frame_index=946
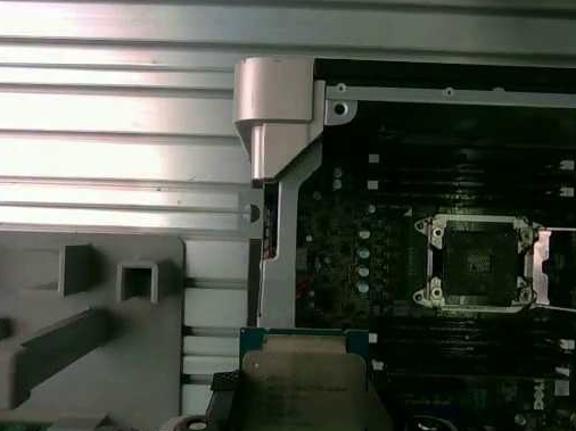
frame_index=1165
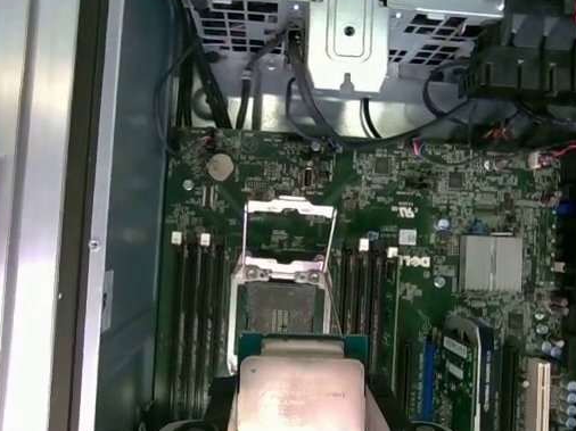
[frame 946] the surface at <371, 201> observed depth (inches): 14.0
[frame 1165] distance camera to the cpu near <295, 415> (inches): 5.9
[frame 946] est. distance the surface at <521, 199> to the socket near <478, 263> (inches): 2.4
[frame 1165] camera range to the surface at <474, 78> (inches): 11.3
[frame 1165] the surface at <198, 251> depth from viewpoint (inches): 13.1
